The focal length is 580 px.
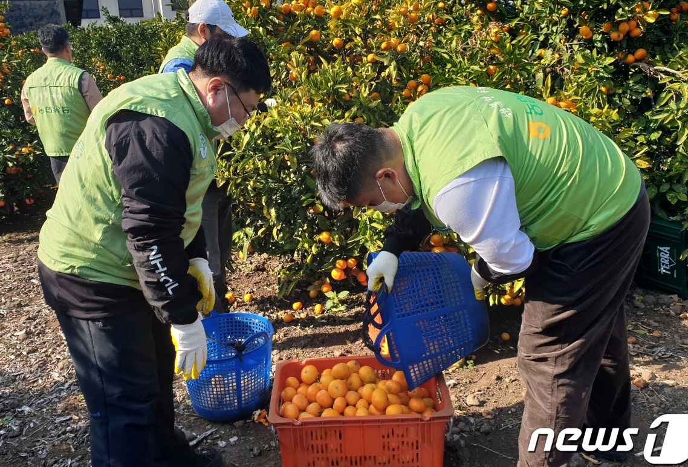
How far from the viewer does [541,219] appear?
6.68ft

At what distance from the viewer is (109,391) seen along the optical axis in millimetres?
2157

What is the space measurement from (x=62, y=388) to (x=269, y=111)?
226 centimetres

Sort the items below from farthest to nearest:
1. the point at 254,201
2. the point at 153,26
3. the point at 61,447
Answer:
the point at 153,26 → the point at 254,201 → the point at 61,447

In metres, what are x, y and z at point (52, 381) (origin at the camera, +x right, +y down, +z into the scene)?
(-1.90, 0.97, 3.78)

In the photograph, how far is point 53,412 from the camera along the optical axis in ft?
11.3

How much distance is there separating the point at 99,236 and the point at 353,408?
1298 mm

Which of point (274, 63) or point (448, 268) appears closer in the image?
point (448, 268)

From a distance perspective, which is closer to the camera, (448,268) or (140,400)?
(140,400)

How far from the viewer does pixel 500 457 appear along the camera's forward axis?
282 centimetres

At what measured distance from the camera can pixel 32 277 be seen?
5.43 m

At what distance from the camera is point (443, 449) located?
2525 millimetres

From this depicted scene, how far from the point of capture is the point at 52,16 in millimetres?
11212

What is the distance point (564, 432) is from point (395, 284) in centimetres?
89

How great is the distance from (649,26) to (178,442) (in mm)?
4272

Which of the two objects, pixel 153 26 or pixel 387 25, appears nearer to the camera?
pixel 387 25

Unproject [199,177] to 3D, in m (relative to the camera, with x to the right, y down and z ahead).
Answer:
(-0.54, -0.21, 2.14)

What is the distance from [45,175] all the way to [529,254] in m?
6.70

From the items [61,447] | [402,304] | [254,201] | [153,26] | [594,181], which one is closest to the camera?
[594,181]

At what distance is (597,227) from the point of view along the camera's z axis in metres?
2.05

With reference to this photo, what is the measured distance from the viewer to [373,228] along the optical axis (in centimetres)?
373

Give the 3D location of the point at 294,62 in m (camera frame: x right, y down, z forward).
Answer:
(-0.36, -1.24, 4.19)

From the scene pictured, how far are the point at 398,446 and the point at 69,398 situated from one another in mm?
2229
